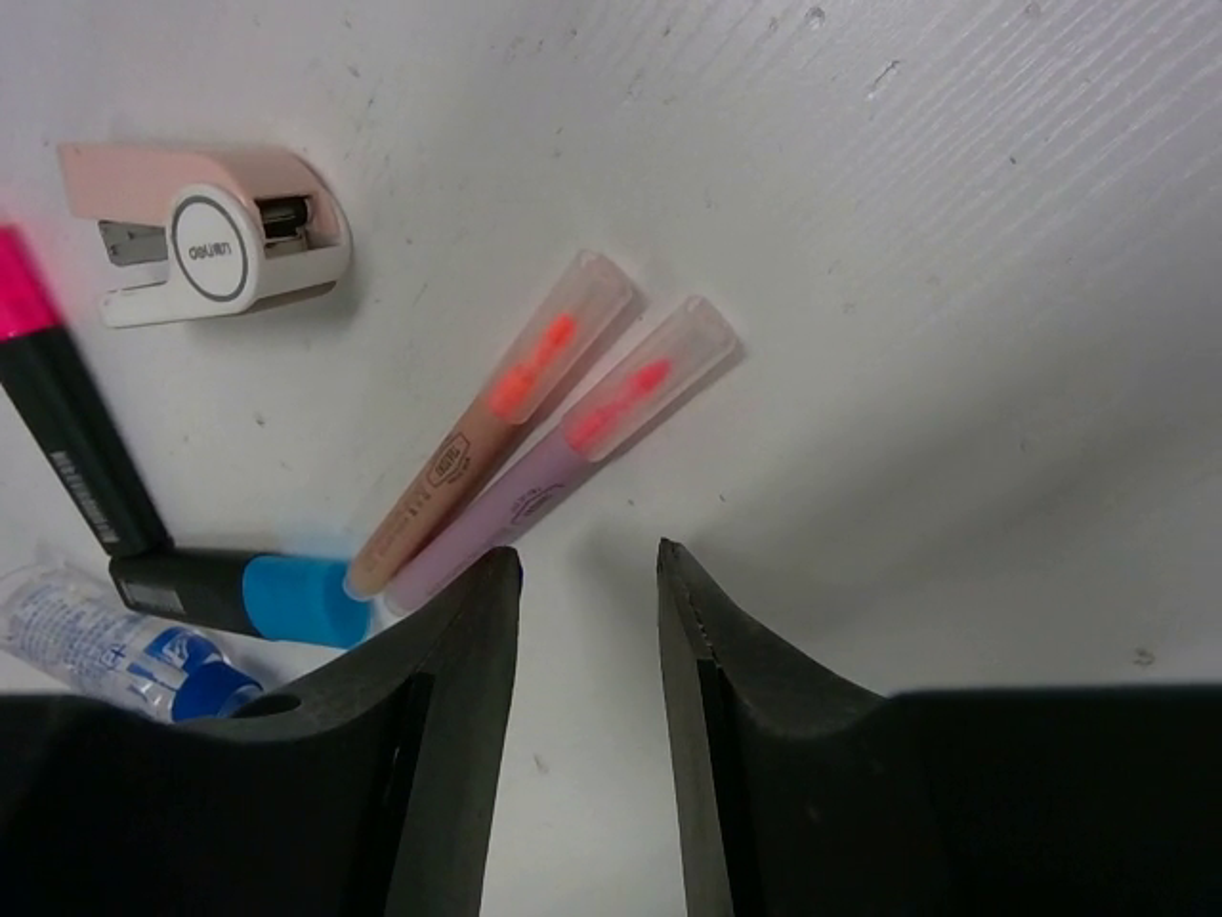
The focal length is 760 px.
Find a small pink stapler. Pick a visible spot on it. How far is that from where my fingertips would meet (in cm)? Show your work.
Where the fingertips would meet: pixel (588, 561), depth ≈ 14.9 cm
Small pink stapler: pixel (249, 230), depth ≈ 14.5 cm
Ahead = object depth - fingertip depth = 14.5 - 14.9 = -0.4 cm
Right of the fingertips ≈ -6.6 cm
Down from the fingertips ≈ -6.5 cm
Straight-line distance = √(ahead² + right² + down²) = √((-0.4)² + (-6.6)² + (-6.5)²) = 9.3 cm
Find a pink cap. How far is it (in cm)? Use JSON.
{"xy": [27, 310], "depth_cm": 21.5}
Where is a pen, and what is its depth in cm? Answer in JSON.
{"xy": [684, 348], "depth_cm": 13.9}
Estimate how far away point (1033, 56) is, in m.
0.106
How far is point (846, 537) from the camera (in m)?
0.147
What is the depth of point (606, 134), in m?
0.136
